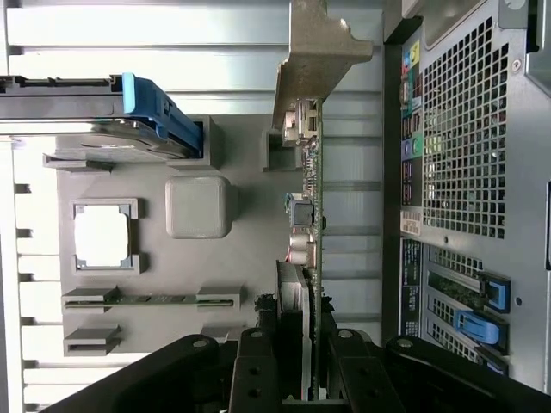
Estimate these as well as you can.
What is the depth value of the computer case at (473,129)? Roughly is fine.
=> Approx. 19 centimeters.
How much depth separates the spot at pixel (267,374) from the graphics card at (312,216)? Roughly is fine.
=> Approx. 6 centimeters.
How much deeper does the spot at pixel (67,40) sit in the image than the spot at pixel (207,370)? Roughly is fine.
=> Approx. 20 centimeters.
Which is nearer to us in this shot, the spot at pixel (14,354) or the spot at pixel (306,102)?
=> The spot at pixel (306,102).
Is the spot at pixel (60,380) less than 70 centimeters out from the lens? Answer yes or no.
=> Yes.
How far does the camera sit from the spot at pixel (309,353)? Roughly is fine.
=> Approx. 12 centimeters.
